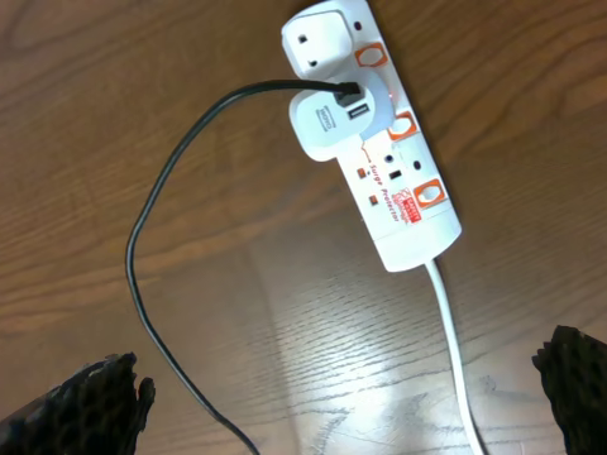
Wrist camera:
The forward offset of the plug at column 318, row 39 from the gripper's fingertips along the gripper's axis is 251 millimeters.
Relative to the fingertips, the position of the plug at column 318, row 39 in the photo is higher.
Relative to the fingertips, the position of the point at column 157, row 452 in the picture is lower.
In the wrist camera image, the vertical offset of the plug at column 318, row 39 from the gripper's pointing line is 71 millimeters up.
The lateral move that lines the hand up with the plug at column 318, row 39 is 6 millimeters left.
